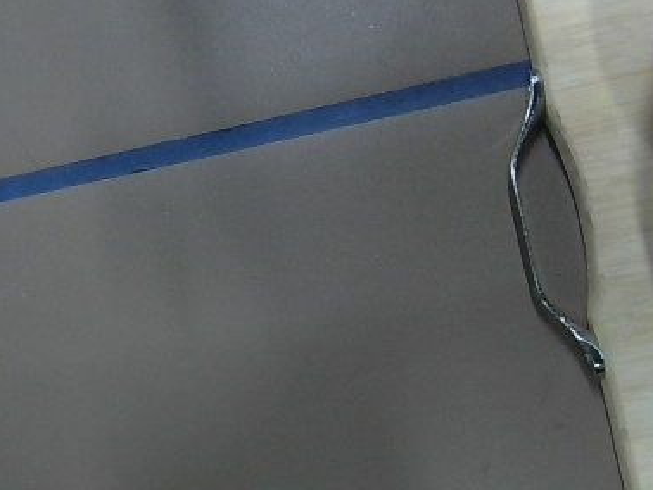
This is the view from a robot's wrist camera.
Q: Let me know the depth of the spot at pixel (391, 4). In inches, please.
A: 13.0 in.
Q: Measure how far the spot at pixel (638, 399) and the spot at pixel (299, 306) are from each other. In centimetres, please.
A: 13.2 cm.
